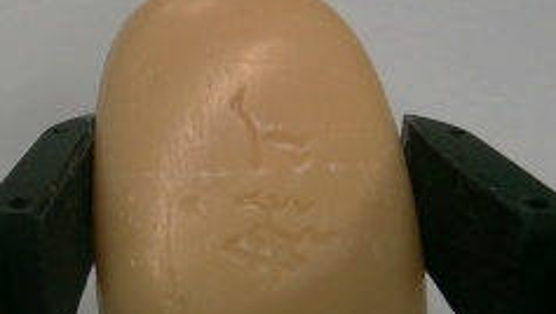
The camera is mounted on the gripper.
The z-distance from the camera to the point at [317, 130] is 0.08 m.
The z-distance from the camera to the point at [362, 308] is 0.08 m.
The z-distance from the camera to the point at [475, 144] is 0.09 m.
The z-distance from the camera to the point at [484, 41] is 0.24 m.
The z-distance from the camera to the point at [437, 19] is 0.24 m.
